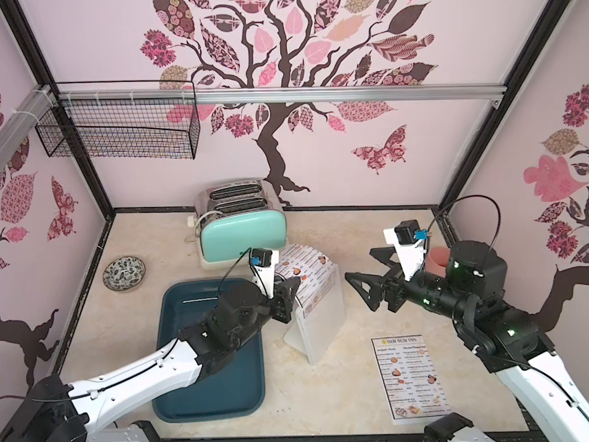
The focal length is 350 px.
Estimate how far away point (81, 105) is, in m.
0.94
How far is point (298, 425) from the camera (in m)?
0.80
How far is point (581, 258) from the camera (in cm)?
75.2
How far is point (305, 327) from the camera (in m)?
0.79
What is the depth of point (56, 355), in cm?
95.4
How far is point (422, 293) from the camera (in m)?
0.56
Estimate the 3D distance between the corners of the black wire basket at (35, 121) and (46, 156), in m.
0.08
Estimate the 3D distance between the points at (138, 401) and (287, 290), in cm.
32.0
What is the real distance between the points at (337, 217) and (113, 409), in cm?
94.4
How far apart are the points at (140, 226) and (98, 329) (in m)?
0.39
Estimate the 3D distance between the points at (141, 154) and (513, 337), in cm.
83.5
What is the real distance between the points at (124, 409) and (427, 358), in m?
0.74
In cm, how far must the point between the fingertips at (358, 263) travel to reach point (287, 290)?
14.4
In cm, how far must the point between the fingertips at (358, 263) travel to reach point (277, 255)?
15.2
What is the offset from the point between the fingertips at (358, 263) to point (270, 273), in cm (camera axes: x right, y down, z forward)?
-16.3, 1.9, 0.4
